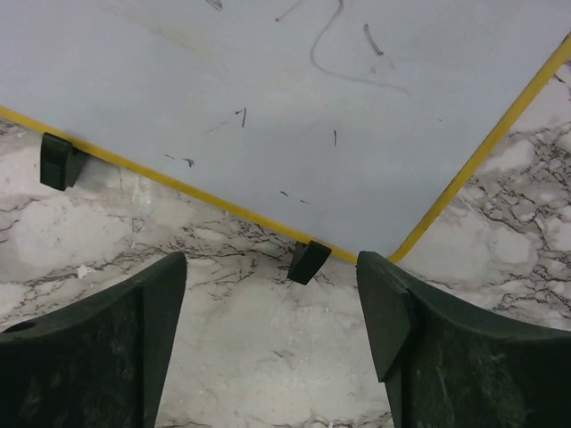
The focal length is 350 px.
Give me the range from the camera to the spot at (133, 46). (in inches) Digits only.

6.1

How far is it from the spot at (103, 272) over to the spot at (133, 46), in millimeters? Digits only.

133

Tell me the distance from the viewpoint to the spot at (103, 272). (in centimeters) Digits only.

21.5

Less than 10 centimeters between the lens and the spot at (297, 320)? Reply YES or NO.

NO

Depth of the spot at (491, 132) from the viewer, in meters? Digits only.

0.162

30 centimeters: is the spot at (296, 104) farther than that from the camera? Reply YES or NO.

NO

